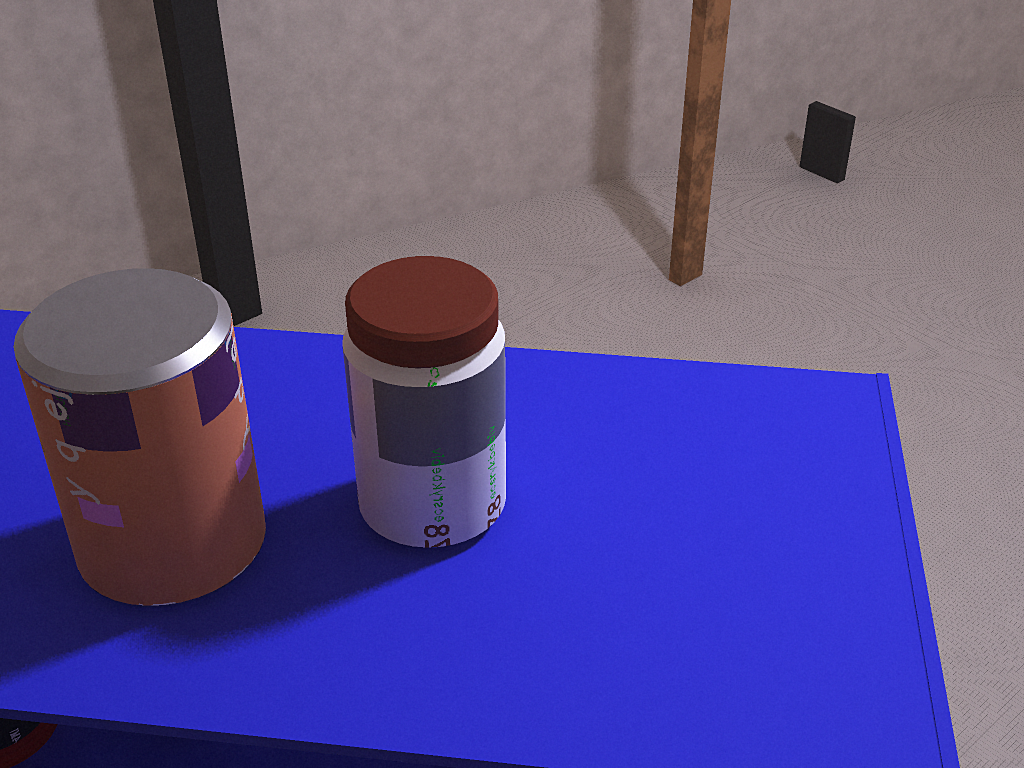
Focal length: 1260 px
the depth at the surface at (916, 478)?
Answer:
The photo places the surface at (916, 478) at a depth of 104 in.
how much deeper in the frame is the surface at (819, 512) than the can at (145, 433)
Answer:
The distance from the camera to the surface at (819, 512) minus the distance to the can at (145, 433) comes out to 4 in.
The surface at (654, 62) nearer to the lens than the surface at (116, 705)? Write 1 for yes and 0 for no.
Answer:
0
